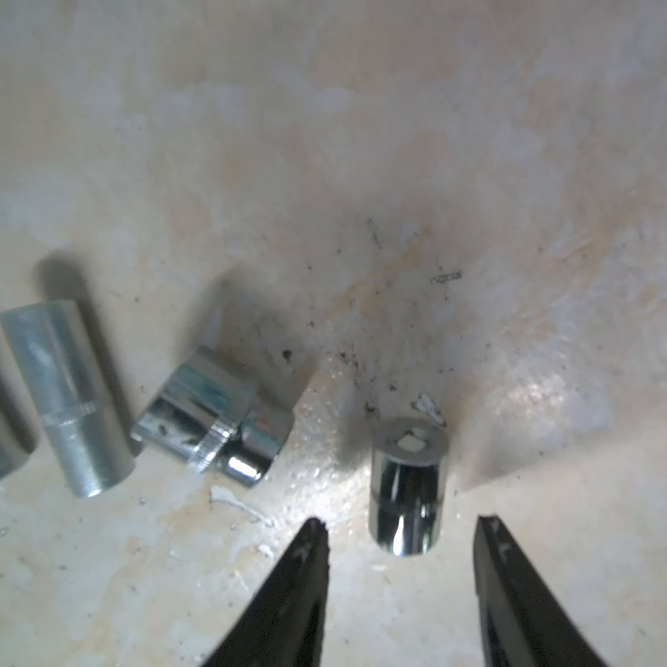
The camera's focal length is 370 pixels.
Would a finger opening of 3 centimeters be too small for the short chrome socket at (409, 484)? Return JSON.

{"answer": false}

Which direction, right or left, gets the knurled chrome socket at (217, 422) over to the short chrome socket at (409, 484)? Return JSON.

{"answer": "right"}

